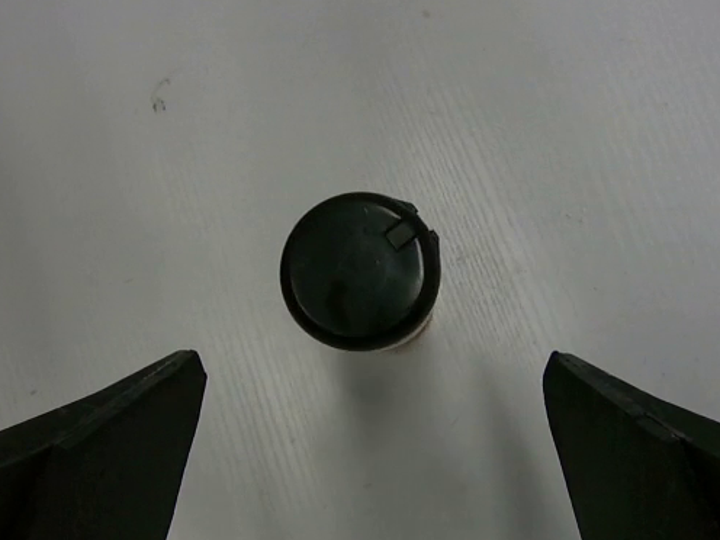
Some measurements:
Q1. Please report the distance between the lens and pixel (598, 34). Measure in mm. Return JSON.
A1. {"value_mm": 251}

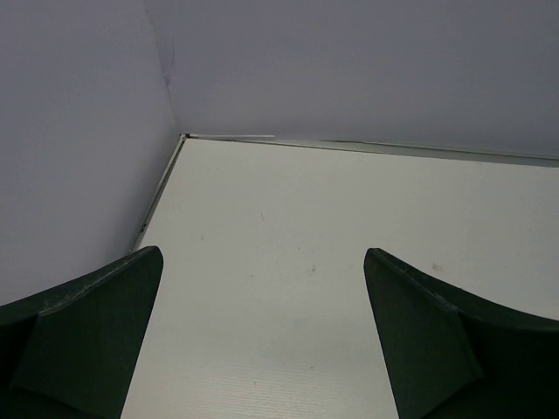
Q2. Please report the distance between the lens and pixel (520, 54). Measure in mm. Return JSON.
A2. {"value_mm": 546}

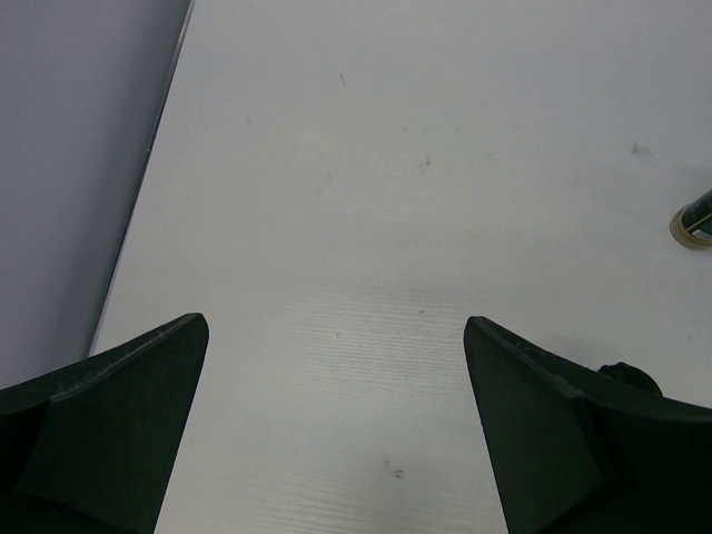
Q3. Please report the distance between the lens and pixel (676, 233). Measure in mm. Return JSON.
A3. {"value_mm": 361}

